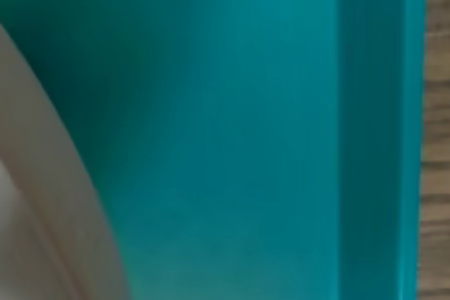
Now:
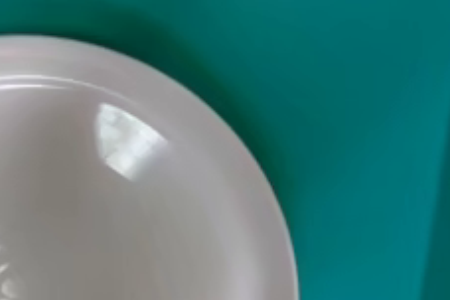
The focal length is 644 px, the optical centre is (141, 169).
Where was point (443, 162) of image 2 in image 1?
[342, 29]
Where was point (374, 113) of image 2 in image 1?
out of view
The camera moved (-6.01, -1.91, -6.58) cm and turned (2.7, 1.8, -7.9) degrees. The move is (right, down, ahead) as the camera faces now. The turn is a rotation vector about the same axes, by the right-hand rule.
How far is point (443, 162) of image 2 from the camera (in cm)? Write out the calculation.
In image 1: (342, 29)
Lens distortion: small
With the camera's turn undone = (342, 29) rotated by (-2.7, -1.8, 7.9) degrees = (333, 89)
Shift in x = 333 - 443 = -110 px
Pixels from centre = 333 - 141 = 192 px
Depth = (focal length * move right - pixels from centre * move ahead) / shift = (644 * (-6.01) - 192 * (-6.58)) / (-110) = (-3870.44 - (-1263.36)) / (-110) = -2607.08 / (-110) = 23.7 cm
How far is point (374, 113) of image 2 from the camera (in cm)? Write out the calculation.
In image 1: out of view, so can't triangulate
Depth ~ 23.2 cm
